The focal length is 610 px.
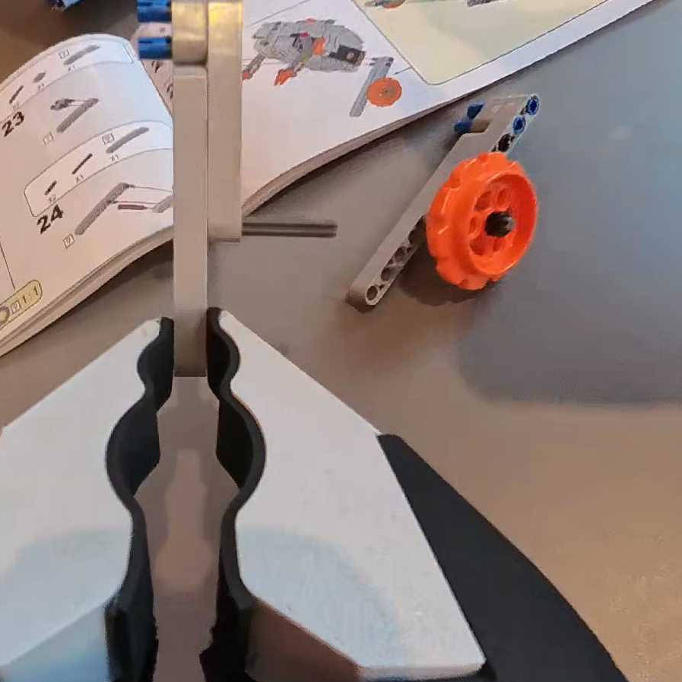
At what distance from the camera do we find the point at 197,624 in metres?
0.177

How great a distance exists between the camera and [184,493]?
0.194 metres

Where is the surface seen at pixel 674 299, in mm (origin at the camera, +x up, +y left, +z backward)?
(11, -91, -210)

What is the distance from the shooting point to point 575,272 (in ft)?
0.711

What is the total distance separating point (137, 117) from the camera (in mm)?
246

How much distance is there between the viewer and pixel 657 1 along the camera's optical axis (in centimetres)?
25.8

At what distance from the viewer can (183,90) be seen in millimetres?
137

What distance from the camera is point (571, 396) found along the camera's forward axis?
0.200 meters

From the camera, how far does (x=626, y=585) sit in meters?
0.178

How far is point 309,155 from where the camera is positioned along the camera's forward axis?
0.762ft
